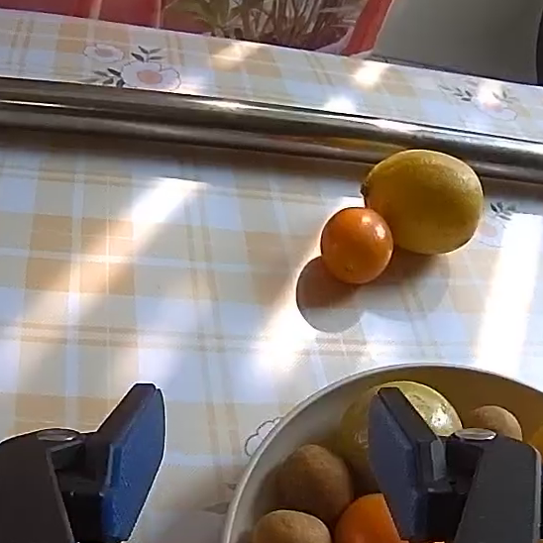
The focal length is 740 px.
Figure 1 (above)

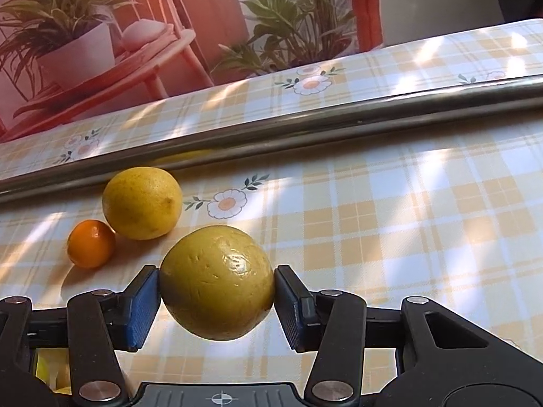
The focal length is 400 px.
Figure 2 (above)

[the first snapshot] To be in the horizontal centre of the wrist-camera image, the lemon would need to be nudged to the left.
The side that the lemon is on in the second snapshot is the left.
